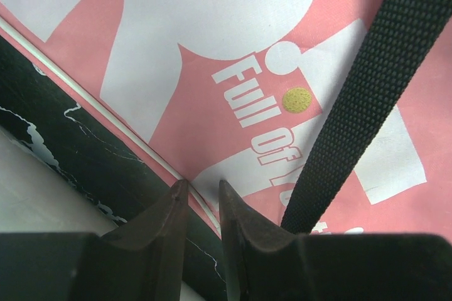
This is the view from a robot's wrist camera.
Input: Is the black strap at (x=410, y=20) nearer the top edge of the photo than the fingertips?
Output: yes
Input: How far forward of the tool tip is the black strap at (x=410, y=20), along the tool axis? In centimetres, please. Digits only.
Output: 0.9
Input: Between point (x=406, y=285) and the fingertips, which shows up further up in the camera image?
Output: the fingertips
